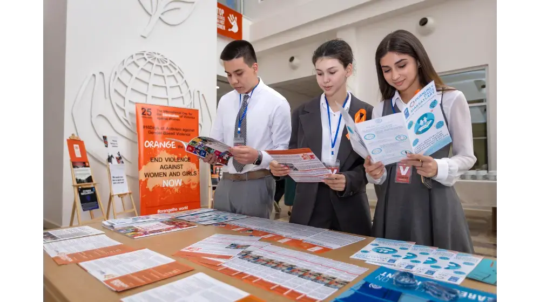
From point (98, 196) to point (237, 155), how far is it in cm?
262

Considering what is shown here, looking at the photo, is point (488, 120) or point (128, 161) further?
point (488, 120)

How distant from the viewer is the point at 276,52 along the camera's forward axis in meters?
8.37

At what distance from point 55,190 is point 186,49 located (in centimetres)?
267

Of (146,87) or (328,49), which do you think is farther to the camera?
(146,87)

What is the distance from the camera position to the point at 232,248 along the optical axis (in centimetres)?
118

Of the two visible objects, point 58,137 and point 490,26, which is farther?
point 490,26

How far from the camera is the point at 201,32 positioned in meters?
5.21

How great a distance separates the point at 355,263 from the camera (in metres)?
1.02

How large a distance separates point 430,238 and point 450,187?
0.23 metres

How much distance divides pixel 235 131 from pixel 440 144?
4.42ft

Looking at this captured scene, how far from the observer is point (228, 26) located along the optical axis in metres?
7.19

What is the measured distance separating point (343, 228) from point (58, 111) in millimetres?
3807

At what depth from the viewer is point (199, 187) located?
4.67 m

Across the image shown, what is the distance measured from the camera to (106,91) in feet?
13.3

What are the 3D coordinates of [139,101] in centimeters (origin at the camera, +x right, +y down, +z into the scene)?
(-179, -68, 438)

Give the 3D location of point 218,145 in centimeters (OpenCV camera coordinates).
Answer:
(-29, -3, 178)

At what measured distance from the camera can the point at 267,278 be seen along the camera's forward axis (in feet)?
2.97

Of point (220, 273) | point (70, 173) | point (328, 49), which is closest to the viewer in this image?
point (220, 273)

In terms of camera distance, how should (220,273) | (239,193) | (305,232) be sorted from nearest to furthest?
(220,273)
(305,232)
(239,193)

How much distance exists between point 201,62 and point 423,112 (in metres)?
4.52

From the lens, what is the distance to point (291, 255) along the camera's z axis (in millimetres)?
1096

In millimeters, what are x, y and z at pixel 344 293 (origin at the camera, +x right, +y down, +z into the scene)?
(185, 355, 794)
